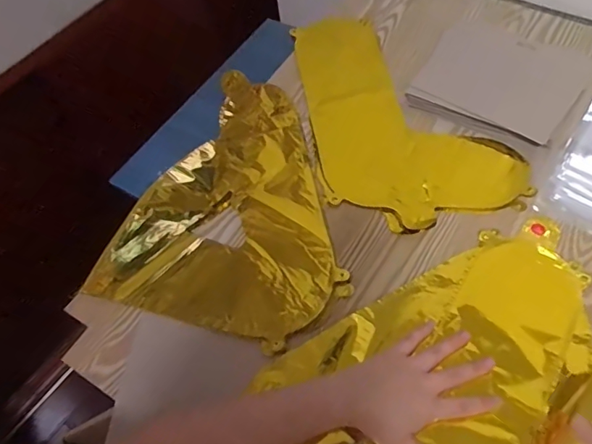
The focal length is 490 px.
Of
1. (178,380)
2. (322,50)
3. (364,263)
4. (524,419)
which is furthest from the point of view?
(322,50)

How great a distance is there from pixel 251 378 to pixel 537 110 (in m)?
0.507

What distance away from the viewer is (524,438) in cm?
45.4

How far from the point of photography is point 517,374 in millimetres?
486

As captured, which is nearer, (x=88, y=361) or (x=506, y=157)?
(x=88, y=361)

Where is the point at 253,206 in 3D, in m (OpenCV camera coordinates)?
(-0.054, -0.019, 0.621)

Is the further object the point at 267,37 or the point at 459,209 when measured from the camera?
the point at 267,37

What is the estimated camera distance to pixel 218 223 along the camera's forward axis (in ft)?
2.022

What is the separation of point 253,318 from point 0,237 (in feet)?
2.303

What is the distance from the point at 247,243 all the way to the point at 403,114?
0.933 feet

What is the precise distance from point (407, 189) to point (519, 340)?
217mm

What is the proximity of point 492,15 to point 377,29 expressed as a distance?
0.590 ft

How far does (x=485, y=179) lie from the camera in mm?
612

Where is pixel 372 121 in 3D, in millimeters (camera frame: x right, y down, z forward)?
(107, -140, 684)

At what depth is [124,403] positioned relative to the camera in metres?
0.514

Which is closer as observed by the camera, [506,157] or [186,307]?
[186,307]

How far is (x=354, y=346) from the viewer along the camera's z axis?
1.704ft

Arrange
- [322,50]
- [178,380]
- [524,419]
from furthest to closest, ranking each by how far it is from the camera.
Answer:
[322,50], [178,380], [524,419]

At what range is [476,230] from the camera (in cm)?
57.2

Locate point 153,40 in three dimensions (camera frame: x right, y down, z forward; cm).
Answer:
(-29.1, -37.3, 102.0)

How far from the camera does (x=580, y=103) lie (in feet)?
2.142

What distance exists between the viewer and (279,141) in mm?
660

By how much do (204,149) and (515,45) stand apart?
18.80 inches
